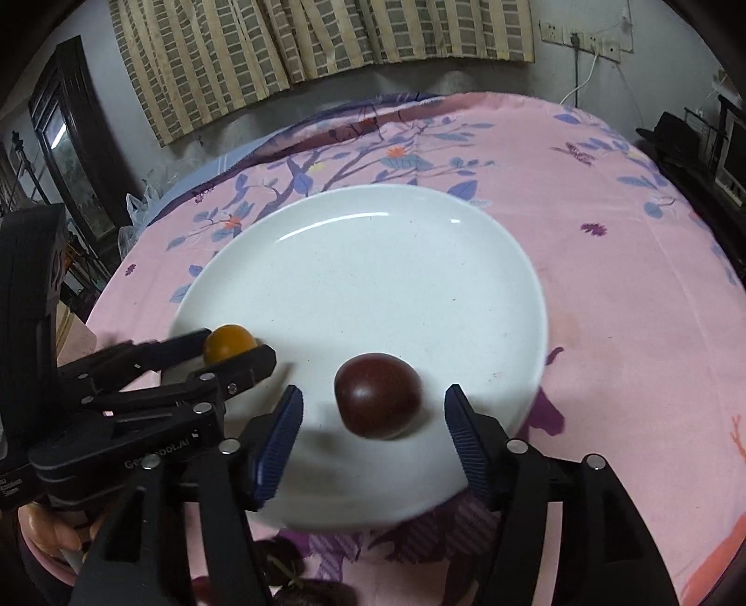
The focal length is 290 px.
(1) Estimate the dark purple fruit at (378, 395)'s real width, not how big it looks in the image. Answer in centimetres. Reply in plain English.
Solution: The dark purple fruit at (378, 395): about 3.9 cm.
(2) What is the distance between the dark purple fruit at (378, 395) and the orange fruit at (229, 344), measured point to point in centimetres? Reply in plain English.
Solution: They're about 9.8 cm apart.
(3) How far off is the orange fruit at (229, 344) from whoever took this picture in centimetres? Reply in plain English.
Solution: Somewhere near 15.6 cm.
